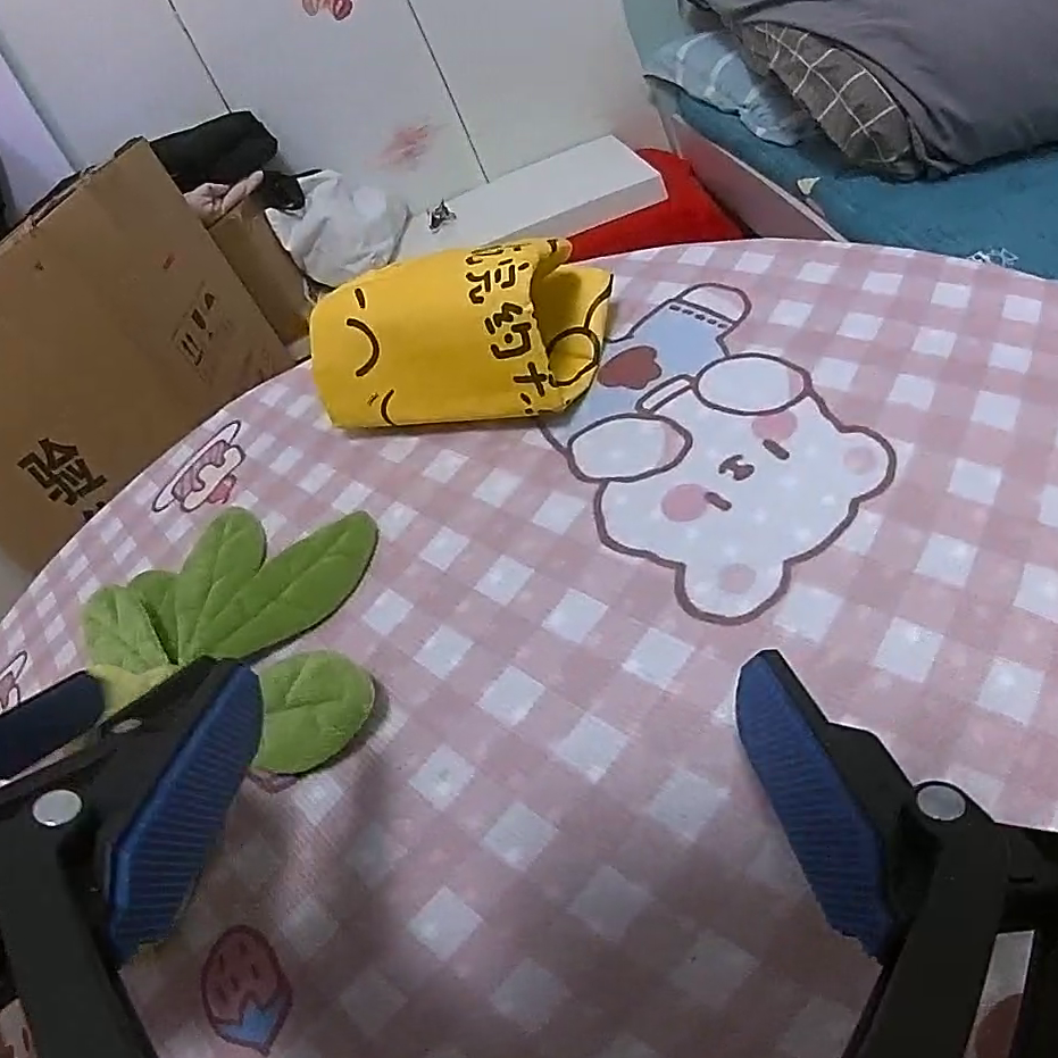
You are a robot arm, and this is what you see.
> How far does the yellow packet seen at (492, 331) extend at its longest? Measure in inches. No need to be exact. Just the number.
4
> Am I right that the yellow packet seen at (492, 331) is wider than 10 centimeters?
no
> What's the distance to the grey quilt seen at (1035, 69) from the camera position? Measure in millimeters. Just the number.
555
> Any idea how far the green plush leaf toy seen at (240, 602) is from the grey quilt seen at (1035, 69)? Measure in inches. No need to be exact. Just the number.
38
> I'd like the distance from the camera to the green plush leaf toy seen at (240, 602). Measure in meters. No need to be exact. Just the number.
0.20
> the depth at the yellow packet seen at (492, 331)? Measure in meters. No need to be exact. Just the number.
0.20
